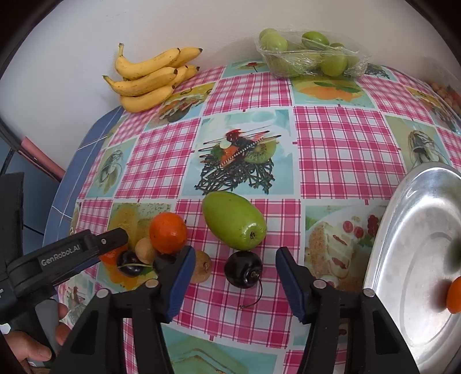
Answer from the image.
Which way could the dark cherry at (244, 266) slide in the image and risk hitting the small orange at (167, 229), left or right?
left
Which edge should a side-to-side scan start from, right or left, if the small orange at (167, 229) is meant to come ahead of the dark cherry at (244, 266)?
left
